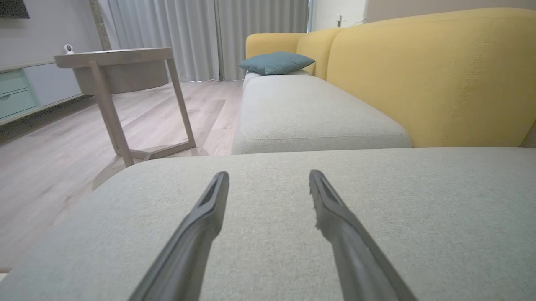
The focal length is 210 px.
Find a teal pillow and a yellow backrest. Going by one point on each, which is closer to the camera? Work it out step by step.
Teal pillow: at (278, 63), depth ~ 157.3 cm
Yellow backrest: at (440, 67), depth ~ 55.9 cm
Compare the depths: 55.9 < 157.3
Closer: yellow backrest
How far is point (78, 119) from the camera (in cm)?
183.3
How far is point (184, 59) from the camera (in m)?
3.360
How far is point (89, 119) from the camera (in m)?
1.813
